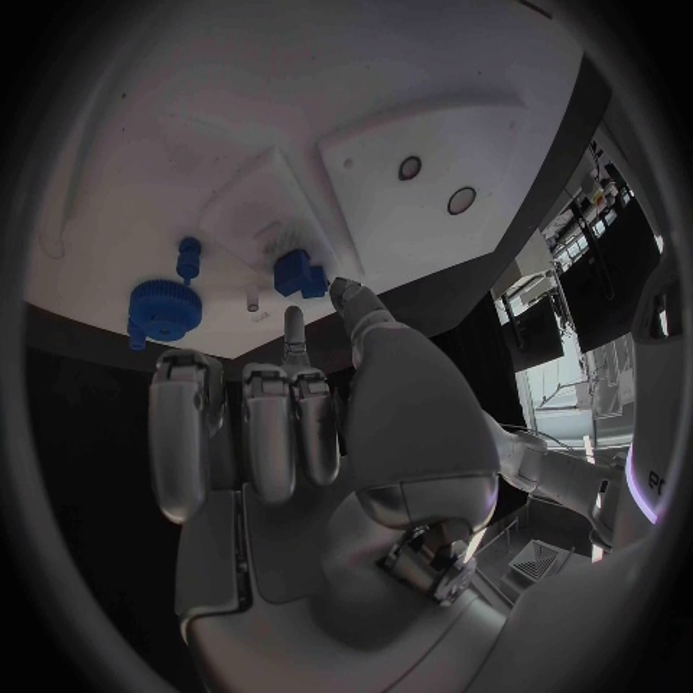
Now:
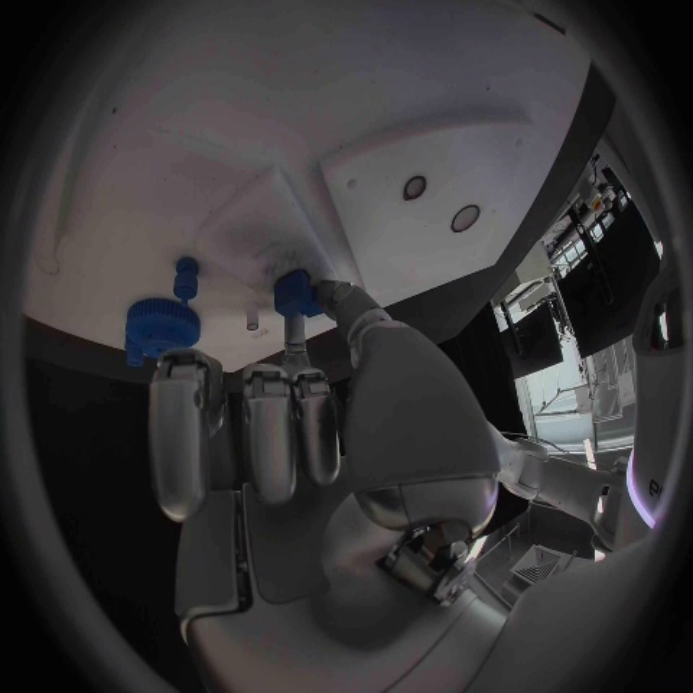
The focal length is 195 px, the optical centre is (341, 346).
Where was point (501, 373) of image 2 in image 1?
[502, 365]
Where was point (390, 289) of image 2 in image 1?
[389, 272]
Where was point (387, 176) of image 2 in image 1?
[382, 157]
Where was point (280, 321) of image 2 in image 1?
[280, 307]
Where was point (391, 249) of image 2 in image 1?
[389, 230]
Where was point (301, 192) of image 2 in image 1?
[299, 173]
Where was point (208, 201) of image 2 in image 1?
[211, 182]
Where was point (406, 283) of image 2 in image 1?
[404, 267]
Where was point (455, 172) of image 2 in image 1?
[449, 154]
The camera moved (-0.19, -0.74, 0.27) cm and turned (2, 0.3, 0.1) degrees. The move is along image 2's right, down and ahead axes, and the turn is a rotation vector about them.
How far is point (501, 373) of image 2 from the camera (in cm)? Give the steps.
Match in image 1: (502, 365)
Lens distortion: too large to triangulate
Estimated depth ≈ 117.5 cm
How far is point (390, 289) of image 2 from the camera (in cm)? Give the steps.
Match in image 1: (389, 272)
Lens distortion: too large to triangulate
Estimated depth ≈ 18.3 cm
